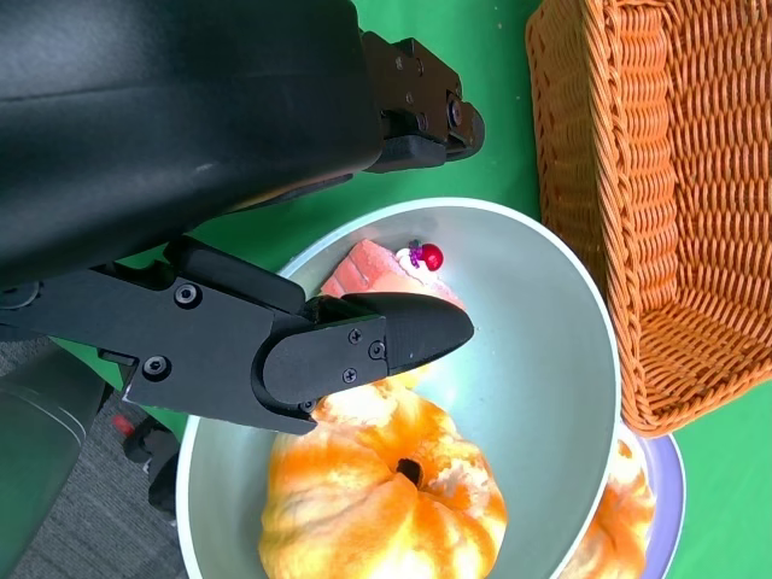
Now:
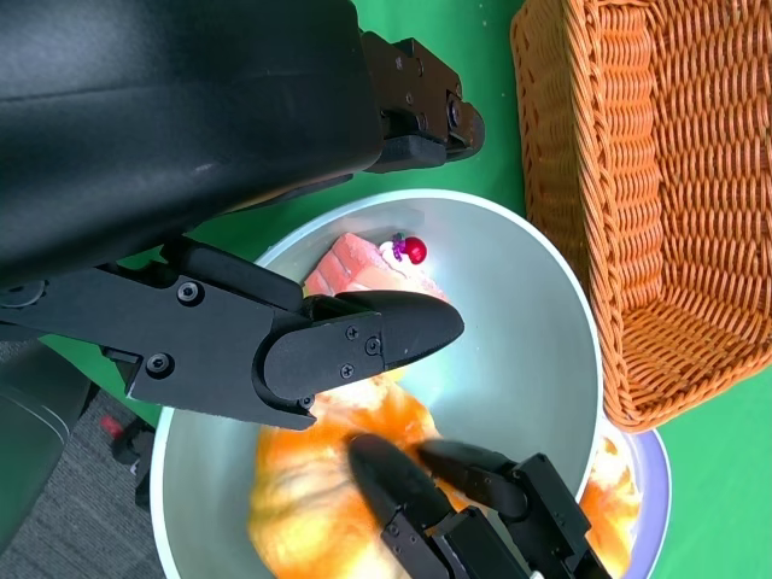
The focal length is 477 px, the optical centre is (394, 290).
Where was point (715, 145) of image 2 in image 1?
[732, 146]
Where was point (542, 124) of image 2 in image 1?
[558, 128]
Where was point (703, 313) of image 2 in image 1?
[719, 315]
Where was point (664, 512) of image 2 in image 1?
[678, 515]
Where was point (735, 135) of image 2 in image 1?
[752, 136]
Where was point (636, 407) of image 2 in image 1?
[653, 411]
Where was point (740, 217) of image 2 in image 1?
[757, 219]
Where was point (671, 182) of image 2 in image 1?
[686, 184]
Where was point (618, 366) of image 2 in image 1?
[635, 371]
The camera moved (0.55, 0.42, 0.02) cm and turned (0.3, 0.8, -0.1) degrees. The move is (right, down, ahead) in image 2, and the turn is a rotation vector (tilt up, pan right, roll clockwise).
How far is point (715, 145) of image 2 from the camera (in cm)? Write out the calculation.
In image 1: (732, 146)
Lens distortion: small
Corrected for the turn = (732, 146) rotated by (-0.3, -0.8, 0.1) degrees = (722, 151)
Disparity in x = 722 - 715 = 7 px, too small to triangulate
Depth: about 34.5 cm
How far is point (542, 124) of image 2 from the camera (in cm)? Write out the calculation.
In image 1: (558, 128)
Lens distortion: small
Corrected for the turn = (558, 128) rotated by (-0.3, -0.8, 0.1) degrees = (551, 132)
Disparity in x = 551 - 542 = 9 px, too small to triangulate
Depth: about 29.0 cm
